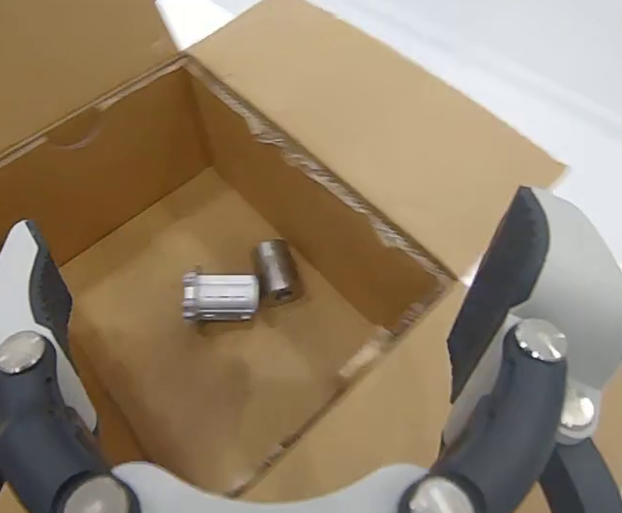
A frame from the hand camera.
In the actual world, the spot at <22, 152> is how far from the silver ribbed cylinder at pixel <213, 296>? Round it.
19 cm.

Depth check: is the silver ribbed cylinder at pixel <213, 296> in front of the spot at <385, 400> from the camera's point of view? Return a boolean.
False

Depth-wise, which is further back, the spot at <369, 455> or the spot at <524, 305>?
The spot at <369, 455>.

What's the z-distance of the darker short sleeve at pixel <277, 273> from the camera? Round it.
43 cm.

